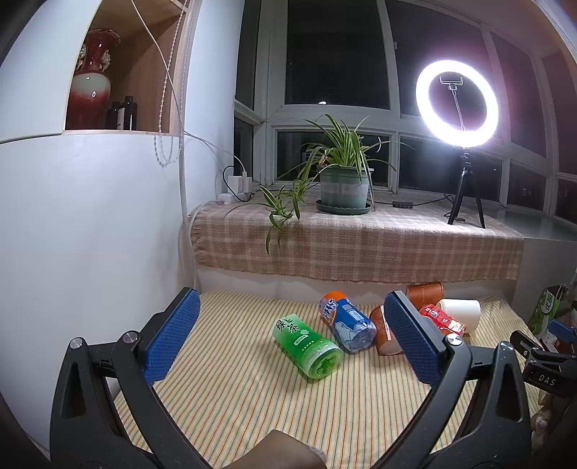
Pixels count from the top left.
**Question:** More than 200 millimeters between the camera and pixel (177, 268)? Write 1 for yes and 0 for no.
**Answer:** 1

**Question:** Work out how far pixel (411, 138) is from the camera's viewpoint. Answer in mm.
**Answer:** 1020 millimeters.

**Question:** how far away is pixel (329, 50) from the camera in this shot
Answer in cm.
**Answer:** 95.7 centimeters.

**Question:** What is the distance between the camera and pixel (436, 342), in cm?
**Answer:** 6.2 centimeters.

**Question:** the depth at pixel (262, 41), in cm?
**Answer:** 93.2 centimeters.

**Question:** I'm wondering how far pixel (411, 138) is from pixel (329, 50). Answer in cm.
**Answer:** 69.4 centimeters.

